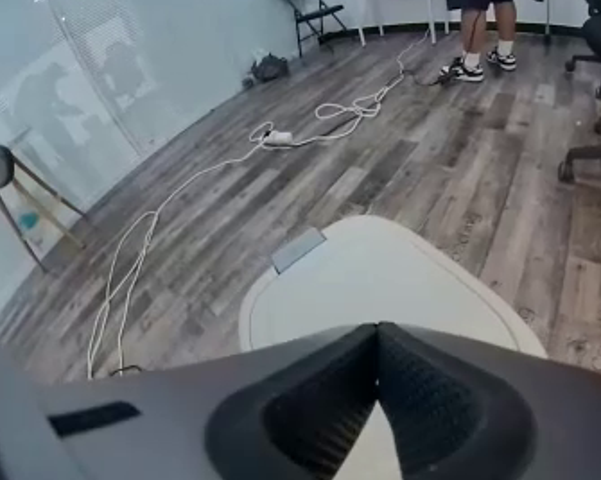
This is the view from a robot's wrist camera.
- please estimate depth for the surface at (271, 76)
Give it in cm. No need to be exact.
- 226 centimetres
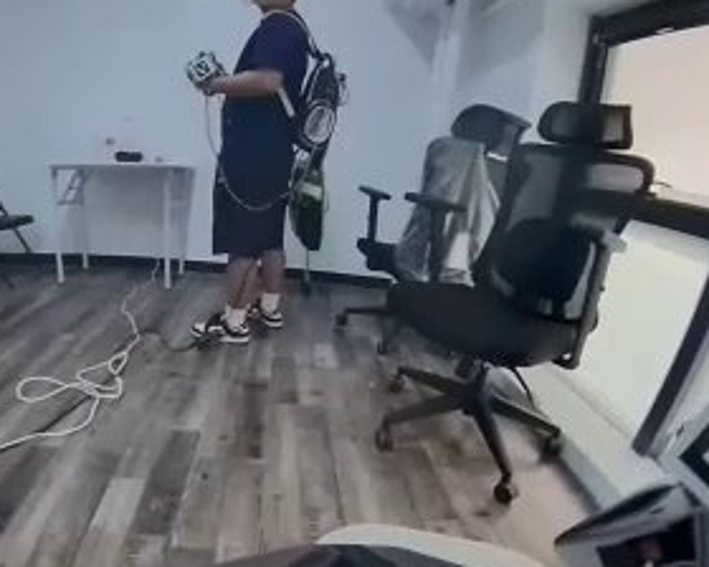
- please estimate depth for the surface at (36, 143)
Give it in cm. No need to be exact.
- 217 centimetres
